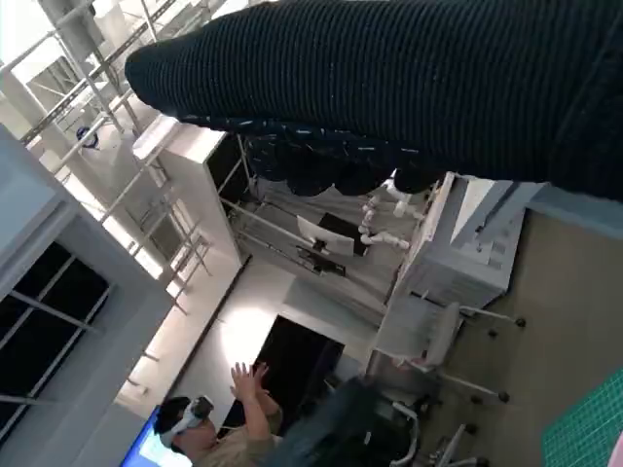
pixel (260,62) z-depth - 3in
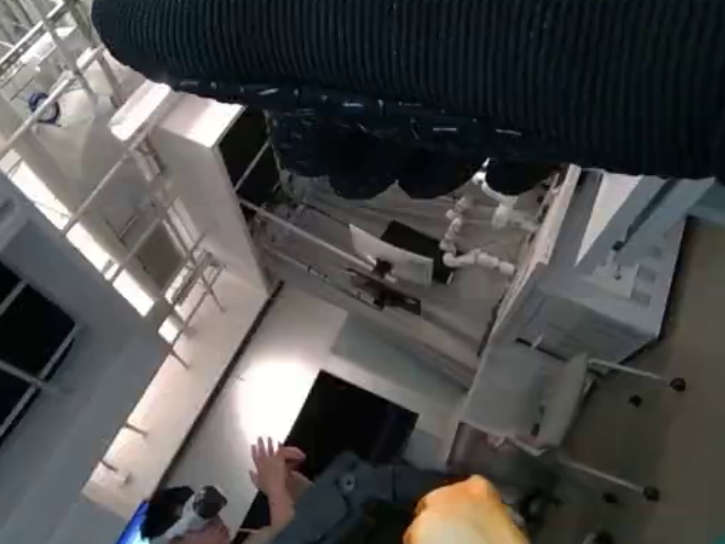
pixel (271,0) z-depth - 3in
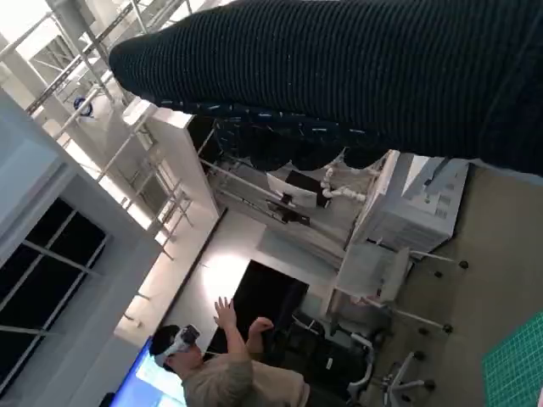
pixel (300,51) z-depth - 3in
